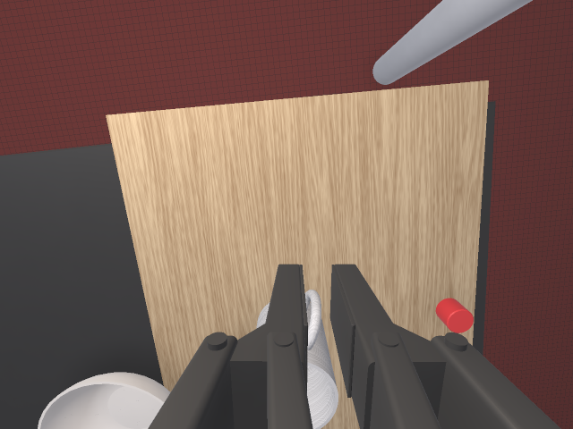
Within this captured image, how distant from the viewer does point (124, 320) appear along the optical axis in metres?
0.37

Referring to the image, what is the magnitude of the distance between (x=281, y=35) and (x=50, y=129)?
86.2cm

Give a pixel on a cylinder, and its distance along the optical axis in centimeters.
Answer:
(454, 315), 33.8 centimeters

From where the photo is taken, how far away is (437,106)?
0.31 meters

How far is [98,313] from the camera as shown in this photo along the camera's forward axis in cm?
36.4

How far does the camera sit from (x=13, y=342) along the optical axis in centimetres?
37.3

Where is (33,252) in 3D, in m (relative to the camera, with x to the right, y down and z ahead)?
(-0.296, 0.044, 0.346)

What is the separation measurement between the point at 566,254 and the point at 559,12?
33.92 inches

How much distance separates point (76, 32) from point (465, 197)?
1.23 m

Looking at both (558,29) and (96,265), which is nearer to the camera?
(96,265)

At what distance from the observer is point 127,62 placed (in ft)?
3.24

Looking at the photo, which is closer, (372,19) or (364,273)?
(364,273)

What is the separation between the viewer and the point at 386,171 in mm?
328

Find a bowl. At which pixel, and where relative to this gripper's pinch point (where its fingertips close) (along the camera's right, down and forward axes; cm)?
(106,403), offset (-24.9, 21.8, 27.2)

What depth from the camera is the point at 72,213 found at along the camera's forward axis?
0.34 meters

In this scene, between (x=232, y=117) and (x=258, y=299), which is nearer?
(x=232, y=117)

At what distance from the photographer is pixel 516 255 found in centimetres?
115.6

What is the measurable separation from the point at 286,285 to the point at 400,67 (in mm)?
895

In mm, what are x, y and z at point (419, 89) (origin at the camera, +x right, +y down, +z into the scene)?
(139, -131, 309)
